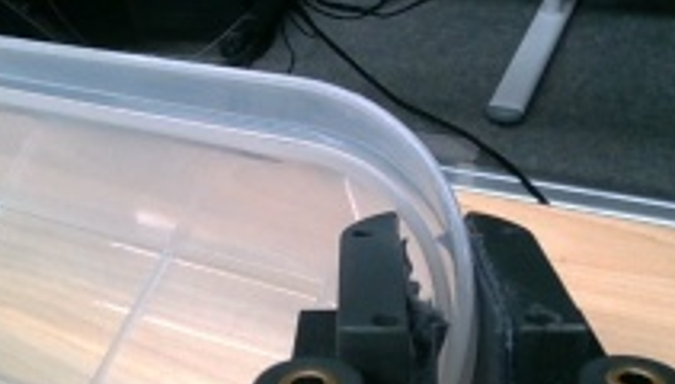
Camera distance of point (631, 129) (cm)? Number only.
124
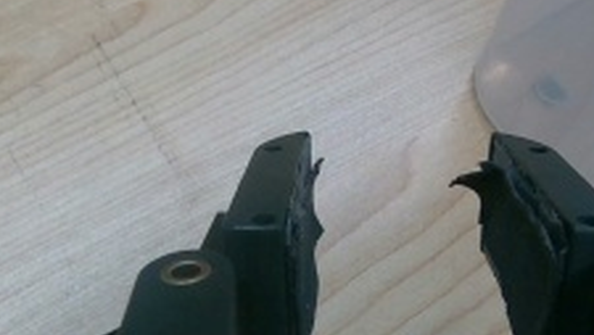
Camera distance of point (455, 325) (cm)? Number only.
17
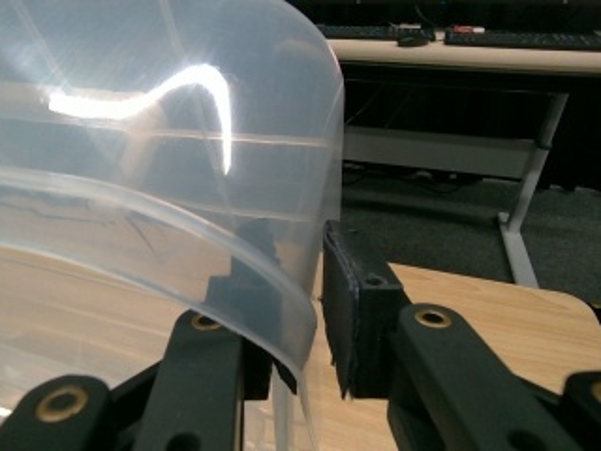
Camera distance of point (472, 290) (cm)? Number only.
47
